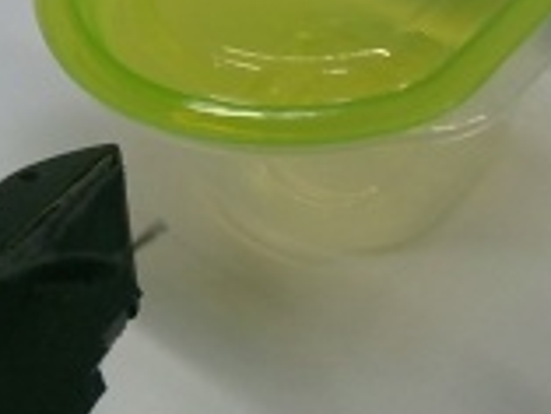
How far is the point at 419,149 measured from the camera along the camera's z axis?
18.7 cm

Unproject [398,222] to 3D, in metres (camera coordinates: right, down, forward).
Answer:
(0.029, 0.004, 0.177)

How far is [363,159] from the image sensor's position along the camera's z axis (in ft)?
0.620

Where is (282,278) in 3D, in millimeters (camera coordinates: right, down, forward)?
(2, 16, 176)

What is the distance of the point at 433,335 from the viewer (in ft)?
0.525

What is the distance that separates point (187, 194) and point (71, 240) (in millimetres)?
117

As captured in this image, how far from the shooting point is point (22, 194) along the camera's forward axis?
8.2cm

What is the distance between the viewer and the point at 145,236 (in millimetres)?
192

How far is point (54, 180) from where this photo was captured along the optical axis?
8.4 cm

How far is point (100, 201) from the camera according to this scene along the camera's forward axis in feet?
0.273

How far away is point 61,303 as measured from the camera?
78 millimetres

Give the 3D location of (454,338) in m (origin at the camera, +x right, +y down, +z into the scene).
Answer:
(0.038, 0.027, 0.159)

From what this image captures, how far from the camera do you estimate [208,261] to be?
184 millimetres

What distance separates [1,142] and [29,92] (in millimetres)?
17
